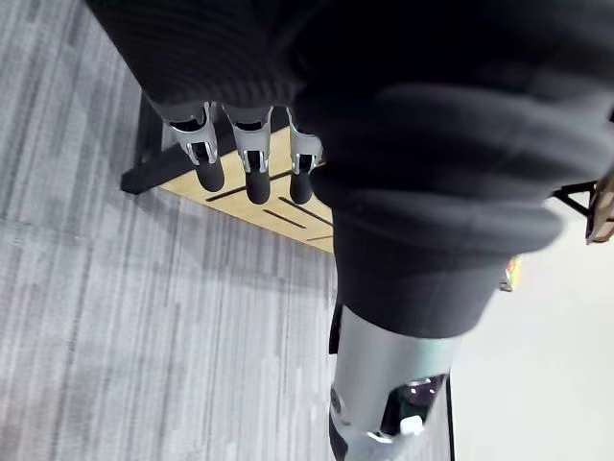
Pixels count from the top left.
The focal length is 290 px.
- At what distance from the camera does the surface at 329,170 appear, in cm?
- ~6.6 centimetres
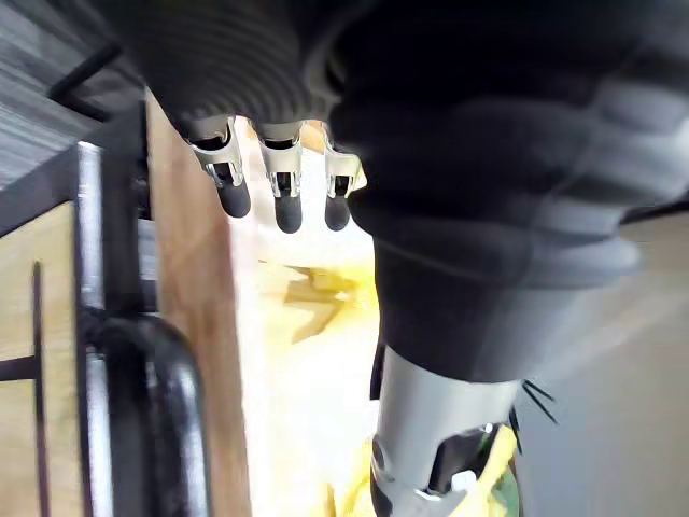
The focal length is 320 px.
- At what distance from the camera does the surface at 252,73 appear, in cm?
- ~6.6 centimetres
